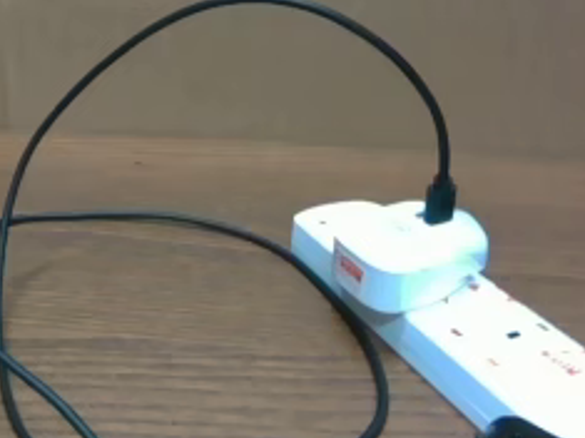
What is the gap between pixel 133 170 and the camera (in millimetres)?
572

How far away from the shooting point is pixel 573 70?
2.042 ft

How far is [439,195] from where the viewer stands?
425 millimetres

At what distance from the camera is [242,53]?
60.1cm

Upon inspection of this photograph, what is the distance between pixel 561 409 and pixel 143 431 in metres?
0.168

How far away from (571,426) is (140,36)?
0.333 m

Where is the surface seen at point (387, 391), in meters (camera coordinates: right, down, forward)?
(0.039, 0.077, 0.393)

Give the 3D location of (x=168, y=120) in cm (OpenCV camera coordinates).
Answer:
(-9.6, -7.6, 62.2)

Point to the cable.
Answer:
(21, 167)

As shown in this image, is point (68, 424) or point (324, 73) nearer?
point (68, 424)

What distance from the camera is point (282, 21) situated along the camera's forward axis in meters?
0.591

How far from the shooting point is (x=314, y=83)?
2.019 feet

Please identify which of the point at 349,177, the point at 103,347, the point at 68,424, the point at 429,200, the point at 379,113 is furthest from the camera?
the point at 379,113

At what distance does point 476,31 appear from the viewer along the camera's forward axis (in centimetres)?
60.5

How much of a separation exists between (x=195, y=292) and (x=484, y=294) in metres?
0.143

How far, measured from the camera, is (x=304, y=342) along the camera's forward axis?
421 mm

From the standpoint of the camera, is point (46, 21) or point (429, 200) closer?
point (429, 200)

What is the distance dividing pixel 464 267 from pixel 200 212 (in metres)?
0.178
